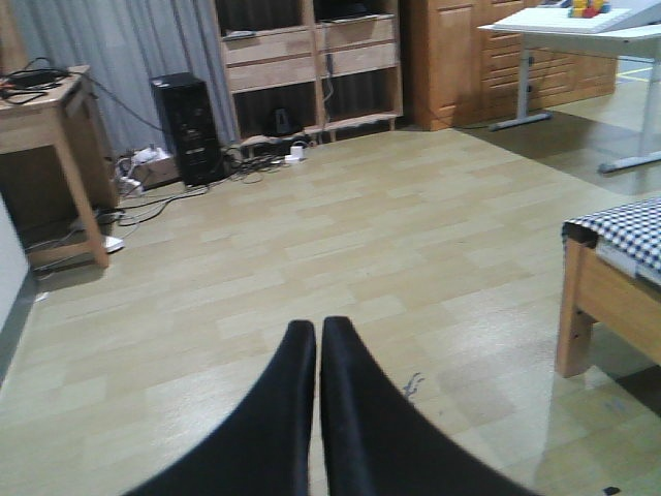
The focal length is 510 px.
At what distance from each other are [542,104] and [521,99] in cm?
47.5

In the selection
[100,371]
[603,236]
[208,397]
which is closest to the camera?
[603,236]

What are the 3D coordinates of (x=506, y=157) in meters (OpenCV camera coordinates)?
(1.066, -0.383, 2.905)

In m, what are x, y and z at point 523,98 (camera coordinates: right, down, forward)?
(1.343, -0.829, 3.370)

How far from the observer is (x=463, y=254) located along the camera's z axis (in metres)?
1.972

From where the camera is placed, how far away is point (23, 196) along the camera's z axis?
2.722 meters

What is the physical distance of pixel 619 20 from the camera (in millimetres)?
2418

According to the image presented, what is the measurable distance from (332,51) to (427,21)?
619mm

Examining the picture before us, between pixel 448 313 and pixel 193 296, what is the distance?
3.046 ft

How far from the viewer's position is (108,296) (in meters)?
2.005

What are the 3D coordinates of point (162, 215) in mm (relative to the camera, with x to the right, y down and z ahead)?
(-822, -52, 2714)

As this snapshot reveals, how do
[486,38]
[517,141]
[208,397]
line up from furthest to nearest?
[486,38], [517,141], [208,397]

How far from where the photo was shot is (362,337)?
5.181ft

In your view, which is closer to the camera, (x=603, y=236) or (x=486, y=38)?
(x=603, y=236)

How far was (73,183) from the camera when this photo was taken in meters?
2.058

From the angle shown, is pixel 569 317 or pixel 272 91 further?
pixel 272 91

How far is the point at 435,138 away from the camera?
336.2cm

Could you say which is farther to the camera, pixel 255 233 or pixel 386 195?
pixel 386 195

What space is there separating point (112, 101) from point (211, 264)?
1838 millimetres

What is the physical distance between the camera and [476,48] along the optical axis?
133.92 inches

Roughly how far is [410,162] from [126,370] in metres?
1.998

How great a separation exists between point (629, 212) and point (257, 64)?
2.534 metres

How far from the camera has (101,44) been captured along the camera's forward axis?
3.276 meters
